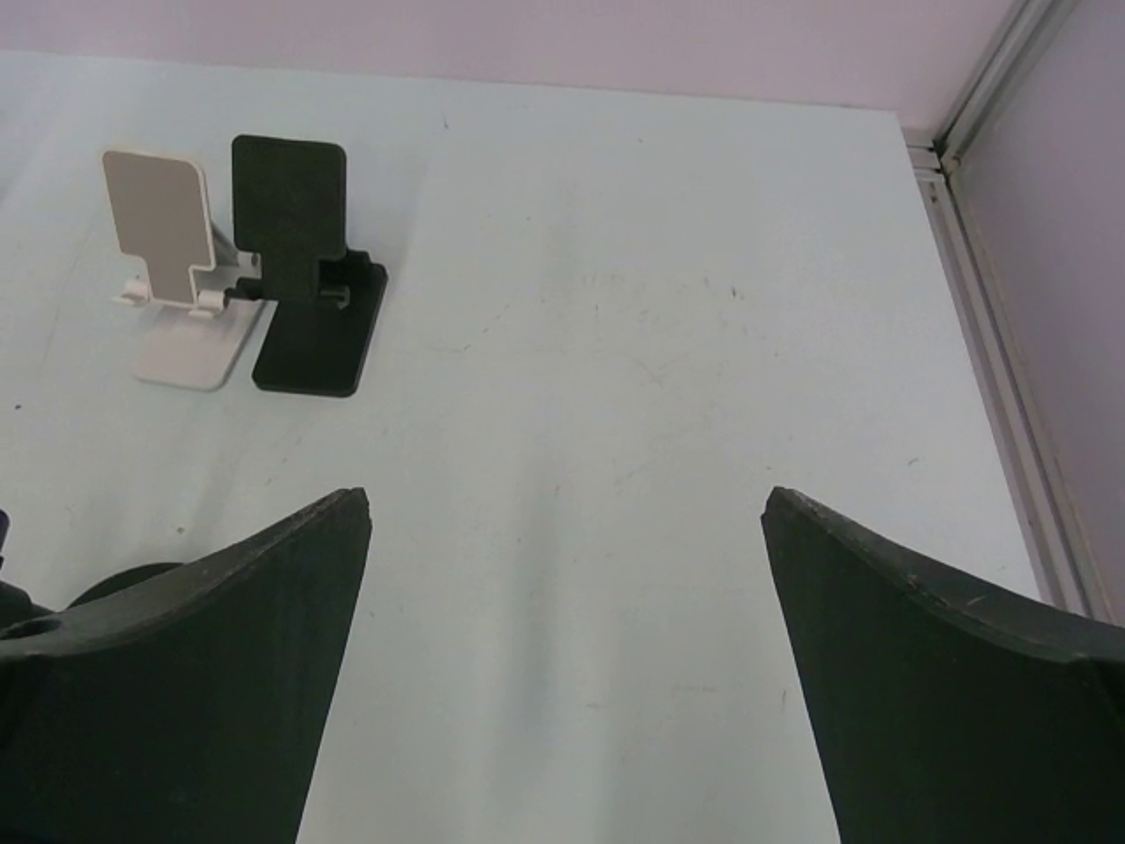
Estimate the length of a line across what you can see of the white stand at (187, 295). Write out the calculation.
Physical size ≈ 14.4 cm
Endpoints: (175, 158), (196, 389)
Size in pixels = √((196 − 175)² + (389 − 158)²) = 232 px
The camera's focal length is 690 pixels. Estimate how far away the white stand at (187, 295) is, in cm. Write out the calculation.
Distance from the camera = focal length × physical size ÷ size in pixels = 690 × 14.4 ÷ 232 = 42.8 cm
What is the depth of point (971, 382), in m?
0.48
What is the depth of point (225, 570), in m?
0.10
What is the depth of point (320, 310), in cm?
48.0
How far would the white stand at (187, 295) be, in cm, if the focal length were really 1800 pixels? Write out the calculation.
Distance from the camera = focal length × physical size ÷ size in pixels = 1800 × 14.4 ÷ 232 = 111.7 cm
